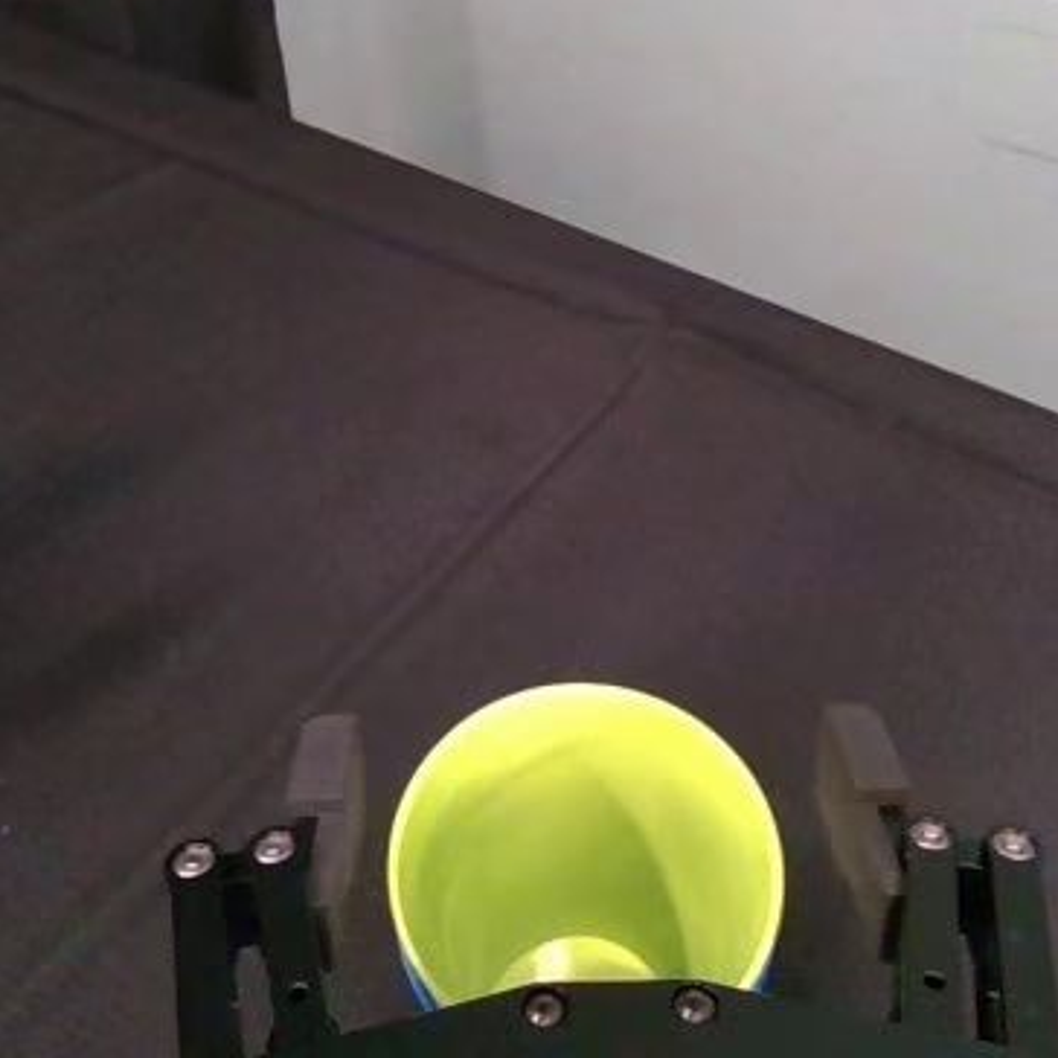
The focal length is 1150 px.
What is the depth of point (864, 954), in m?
0.262
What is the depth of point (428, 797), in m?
0.210
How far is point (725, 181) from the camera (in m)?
0.761
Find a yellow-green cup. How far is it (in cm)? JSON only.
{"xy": [579, 838], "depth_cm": 23.4}
